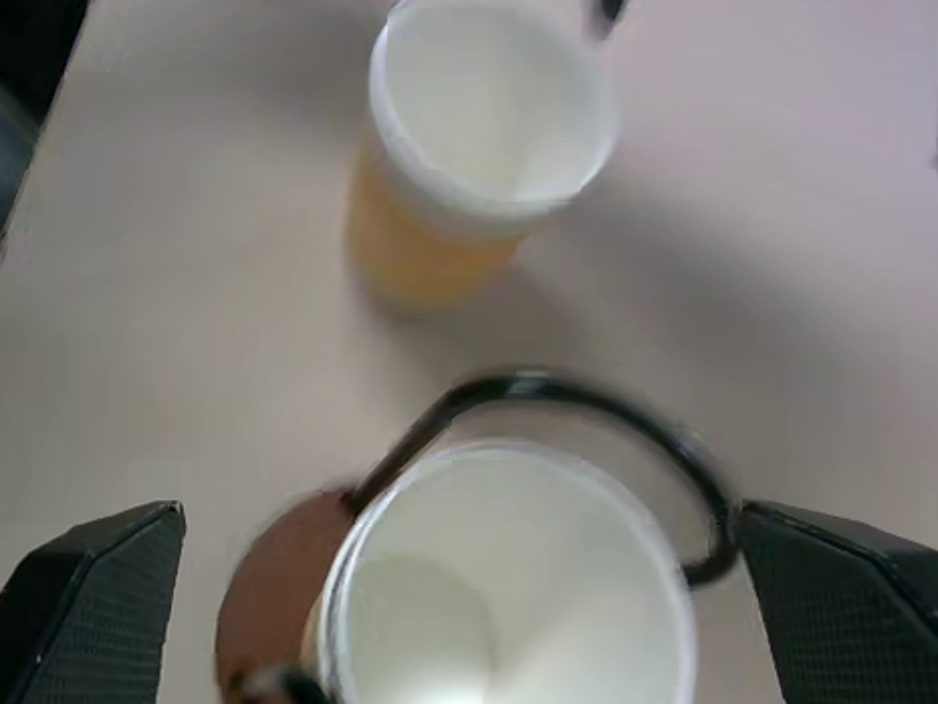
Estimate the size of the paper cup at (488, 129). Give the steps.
Actual size ~ 9.1 cm
Edges: (461, 297), (510, 2)
Size in the image = sqrt((510 - 461)**2 + (297 - 2)**2) = 299 px
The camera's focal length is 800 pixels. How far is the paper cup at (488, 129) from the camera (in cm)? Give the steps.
Depth = focal length * actual size / size in the image = 800 * 9.1 / 299 = 24.3 cm
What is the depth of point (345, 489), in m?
0.264
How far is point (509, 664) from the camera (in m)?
0.241
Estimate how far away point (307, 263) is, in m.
0.290
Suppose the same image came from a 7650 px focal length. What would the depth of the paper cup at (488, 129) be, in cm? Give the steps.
Depth = focal length * actual size / size in the image = 7650 * 9.1 / 299 = 232.8 cm
